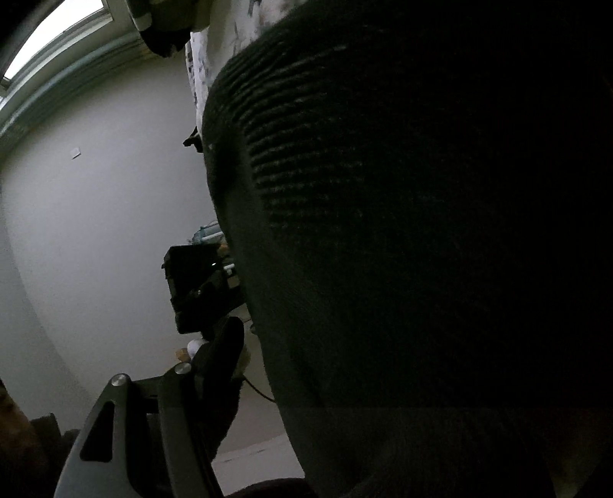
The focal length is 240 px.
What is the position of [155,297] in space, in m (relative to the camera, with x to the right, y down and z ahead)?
(-1.065, 0.265, 1.470)

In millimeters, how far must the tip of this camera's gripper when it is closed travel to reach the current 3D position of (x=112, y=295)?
1825

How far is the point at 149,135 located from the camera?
54.22 inches

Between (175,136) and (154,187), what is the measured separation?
1.448ft

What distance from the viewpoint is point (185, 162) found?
158.7 cm

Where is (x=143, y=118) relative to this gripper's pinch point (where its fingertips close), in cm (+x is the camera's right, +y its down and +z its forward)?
(-125.3, -115.9, 116.3)

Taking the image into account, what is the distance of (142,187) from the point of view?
4.742 feet

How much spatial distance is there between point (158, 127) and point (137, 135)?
18.0 centimetres

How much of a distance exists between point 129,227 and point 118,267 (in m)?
0.306

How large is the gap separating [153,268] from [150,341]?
0.547 metres

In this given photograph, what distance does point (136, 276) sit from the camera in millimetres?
1409

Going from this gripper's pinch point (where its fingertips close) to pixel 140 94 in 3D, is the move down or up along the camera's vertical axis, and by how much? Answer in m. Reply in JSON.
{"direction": "up", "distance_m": 1.367}

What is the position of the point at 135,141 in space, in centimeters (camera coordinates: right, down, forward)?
(-130.3, -93.6, 133.2)

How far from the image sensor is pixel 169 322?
4.954 ft

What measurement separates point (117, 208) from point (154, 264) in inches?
21.42

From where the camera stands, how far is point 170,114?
1.398 meters

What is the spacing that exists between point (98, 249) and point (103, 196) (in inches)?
16.18

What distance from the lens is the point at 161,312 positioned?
4.865ft

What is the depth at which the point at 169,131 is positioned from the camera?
4.753 feet

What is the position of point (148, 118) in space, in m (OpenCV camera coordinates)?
(-1.210, -1.127, 1.315)

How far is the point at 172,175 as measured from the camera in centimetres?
155.6
